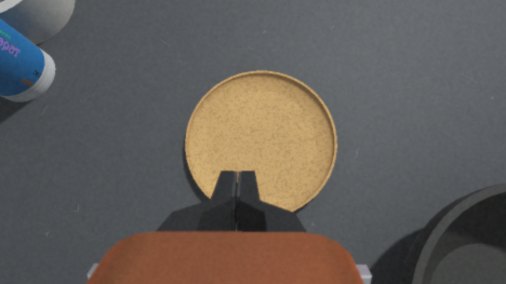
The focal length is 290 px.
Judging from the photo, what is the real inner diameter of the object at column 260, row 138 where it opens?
5 in
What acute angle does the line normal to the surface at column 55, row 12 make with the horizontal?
0°
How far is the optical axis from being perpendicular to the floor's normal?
76°
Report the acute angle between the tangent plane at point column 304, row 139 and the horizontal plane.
0°
